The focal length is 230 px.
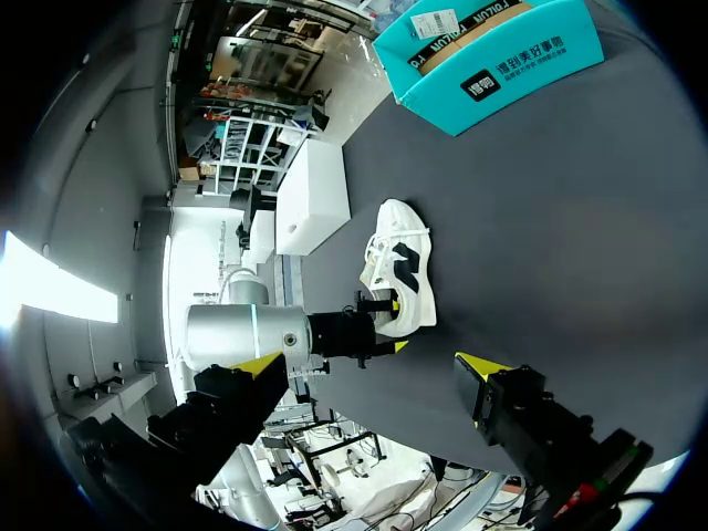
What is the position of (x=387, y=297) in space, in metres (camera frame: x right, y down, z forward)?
(0.032, 0.048, 0.446)

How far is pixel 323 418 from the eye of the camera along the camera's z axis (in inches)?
71.01

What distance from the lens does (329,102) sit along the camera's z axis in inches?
109.85

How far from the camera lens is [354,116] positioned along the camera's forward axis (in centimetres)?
220.4

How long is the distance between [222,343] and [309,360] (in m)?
0.126

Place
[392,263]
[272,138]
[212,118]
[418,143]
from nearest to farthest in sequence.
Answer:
[392,263] < [418,143] < [212,118] < [272,138]

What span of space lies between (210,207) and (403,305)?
5.185 metres

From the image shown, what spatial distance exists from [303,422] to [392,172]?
7.910 ft

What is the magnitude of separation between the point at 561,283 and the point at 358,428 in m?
2.150

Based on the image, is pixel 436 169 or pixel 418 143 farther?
pixel 418 143

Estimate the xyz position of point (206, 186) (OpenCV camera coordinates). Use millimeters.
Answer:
(-3631, -1896, 3928)

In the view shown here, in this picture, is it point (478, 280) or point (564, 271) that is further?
point (478, 280)

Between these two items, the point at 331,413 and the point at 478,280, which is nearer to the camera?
the point at 478,280

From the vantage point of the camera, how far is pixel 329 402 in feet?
2.836

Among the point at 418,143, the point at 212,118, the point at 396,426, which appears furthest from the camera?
the point at 212,118

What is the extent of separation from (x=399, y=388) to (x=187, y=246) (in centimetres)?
499.8

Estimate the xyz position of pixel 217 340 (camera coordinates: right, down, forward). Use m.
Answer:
(-0.191, 0.084, 0.235)

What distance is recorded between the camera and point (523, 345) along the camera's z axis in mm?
294

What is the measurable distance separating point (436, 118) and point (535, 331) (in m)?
0.393

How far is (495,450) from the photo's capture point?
0.296 m

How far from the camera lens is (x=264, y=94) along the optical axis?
2.653 m

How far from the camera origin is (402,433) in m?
0.505

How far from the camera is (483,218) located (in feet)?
1.174
